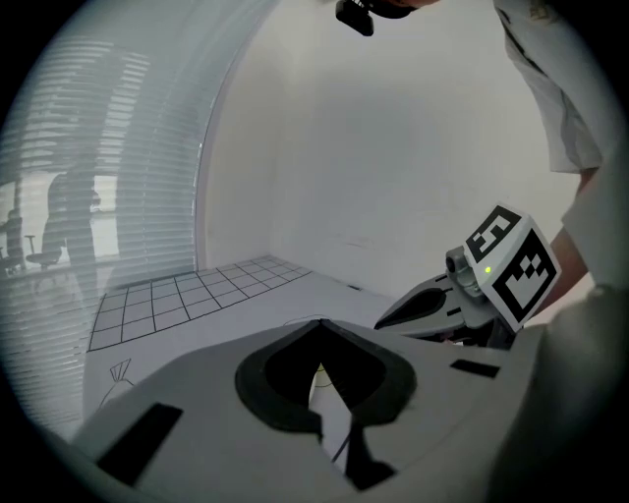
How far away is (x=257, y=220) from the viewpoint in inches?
21.59

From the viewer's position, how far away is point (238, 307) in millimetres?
278

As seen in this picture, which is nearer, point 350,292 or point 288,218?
point 350,292

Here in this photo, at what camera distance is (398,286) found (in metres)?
0.38

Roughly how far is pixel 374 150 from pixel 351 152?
7.2 cm

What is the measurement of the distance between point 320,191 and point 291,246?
0.764ft

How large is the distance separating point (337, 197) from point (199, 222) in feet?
1.42

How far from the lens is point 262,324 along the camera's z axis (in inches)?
9.74

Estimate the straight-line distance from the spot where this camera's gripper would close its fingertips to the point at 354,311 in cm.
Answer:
24.3

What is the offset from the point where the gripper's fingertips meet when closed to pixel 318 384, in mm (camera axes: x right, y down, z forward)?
(-5, 122, 43)

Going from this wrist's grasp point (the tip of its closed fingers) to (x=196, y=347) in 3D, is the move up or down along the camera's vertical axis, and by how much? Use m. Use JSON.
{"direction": "down", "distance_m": 0.096}

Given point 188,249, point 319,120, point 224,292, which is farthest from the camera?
point 319,120

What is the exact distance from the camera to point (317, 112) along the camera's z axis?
1.428 feet

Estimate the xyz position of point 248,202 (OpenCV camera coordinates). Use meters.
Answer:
(-0.247, -0.170, 0.495)

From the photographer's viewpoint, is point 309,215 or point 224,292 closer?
point 224,292

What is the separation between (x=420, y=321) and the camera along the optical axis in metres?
0.12

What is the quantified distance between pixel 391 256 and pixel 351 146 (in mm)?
353

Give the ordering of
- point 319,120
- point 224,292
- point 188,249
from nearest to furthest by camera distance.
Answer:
point 224,292, point 188,249, point 319,120

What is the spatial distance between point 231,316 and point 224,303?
0.169 ft

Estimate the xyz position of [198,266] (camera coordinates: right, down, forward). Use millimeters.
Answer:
(-371, 53, 392)

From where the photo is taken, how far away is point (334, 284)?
44.5 cm

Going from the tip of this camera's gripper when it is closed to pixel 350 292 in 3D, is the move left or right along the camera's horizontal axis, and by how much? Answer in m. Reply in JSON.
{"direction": "right", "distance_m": 0.089}

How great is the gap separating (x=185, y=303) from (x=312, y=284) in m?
0.33

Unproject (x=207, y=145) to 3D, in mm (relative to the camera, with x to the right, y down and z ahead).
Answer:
(-324, -311, 329)

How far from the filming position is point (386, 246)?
1.269ft

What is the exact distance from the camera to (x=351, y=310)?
32.5 centimetres

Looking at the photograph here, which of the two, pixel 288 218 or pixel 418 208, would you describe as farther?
pixel 288 218
